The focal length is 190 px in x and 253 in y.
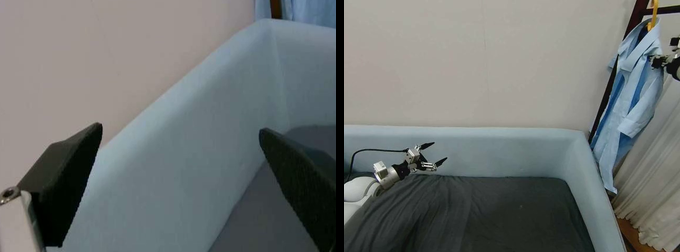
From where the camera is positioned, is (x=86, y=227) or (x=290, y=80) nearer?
(x=86, y=227)

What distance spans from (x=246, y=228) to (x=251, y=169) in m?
0.176

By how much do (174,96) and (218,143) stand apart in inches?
7.32

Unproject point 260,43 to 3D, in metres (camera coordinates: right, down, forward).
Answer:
(0.340, -0.228, 0.709)

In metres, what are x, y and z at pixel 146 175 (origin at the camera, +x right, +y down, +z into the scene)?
(-0.057, 0.095, 0.485)

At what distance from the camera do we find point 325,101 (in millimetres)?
710

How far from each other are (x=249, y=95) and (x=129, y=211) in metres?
0.506

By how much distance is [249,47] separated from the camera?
2.248 feet

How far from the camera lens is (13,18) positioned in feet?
1.404

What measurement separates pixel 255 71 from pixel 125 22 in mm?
468

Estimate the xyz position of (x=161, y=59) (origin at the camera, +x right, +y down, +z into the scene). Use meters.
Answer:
(-0.022, -0.170, 0.653)

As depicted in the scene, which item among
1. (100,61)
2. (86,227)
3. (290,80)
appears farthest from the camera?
(290,80)

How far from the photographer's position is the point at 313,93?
72.8cm

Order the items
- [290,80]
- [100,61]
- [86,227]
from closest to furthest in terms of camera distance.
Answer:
[86,227], [100,61], [290,80]

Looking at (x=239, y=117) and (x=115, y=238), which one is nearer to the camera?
(x=115, y=238)

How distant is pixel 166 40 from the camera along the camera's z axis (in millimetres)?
655

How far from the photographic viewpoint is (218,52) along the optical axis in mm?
672

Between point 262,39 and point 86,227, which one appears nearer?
point 86,227

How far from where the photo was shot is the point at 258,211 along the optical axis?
2.061 feet

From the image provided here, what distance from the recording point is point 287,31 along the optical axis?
0.728 meters

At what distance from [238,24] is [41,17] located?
758 mm

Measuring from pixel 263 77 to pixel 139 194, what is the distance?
56.2 cm

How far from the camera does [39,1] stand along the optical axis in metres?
0.447
